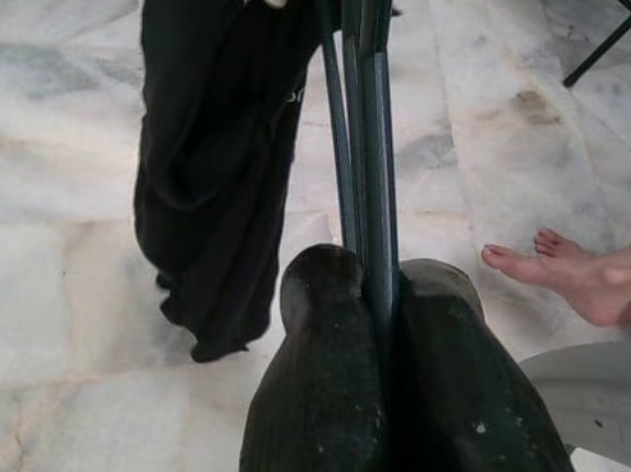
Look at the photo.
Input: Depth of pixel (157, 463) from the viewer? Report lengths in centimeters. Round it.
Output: 71
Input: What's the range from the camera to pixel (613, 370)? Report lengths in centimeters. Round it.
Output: 38
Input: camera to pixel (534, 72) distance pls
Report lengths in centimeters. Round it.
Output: 117
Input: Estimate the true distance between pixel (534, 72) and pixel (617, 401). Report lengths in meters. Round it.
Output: 0.98
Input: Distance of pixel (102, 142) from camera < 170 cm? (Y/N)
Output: Y
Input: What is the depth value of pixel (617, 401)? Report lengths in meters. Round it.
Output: 0.36
